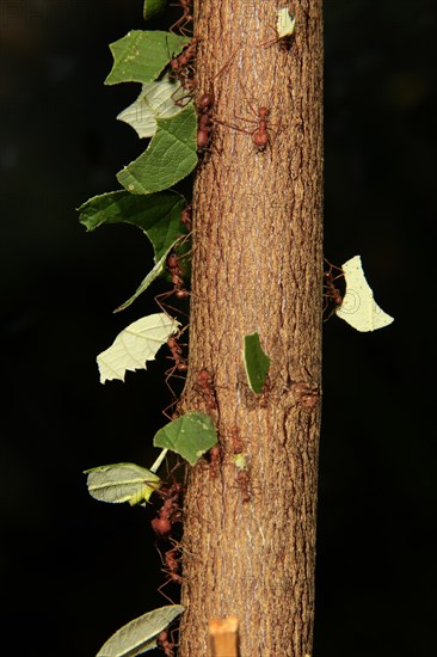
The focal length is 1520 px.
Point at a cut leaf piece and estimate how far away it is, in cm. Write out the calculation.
Pixel: (139, 215)
Opposite edges: (80, 206), (182, 222)
Size in pixels = sqrt((182 - 80)^2 + (222 - 206)^2) = 103 px
Physical size ≈ 1.7 cm
Depth = focal length * physical size / size in pixels = 1520 * 1.7 / 103 = 25.1 cm
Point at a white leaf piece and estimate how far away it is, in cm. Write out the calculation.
Pixel: (135, 345)
Opposite edges: (100, 374), (172, 318)
Size in pixels = sqrt((172 - 100)^2 + (374 - 318)^2) = 91 px
Physical size ≈ 1.5 cm
Depth = focal length * physical size / size in pixels = 1520 * 1.5 / 91 = 25.1 cm
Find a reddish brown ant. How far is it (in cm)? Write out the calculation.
Pixel: (174, 368)
Opposite edges: (171, 419), (179, 331)
Size in pixels = sqrt((179 - 171)^2 + (419 - 331)^2) = 88 px
Physical size ≈ 1.5 cm
Depth = focal length * physical size / size in pixels = 1520 * 1.5 / 88 = 25.9 cm
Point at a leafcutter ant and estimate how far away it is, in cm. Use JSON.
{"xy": [176, 282], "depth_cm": 25.1}
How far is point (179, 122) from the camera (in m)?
0.233
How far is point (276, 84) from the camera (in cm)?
23.3
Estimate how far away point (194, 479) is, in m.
0.235
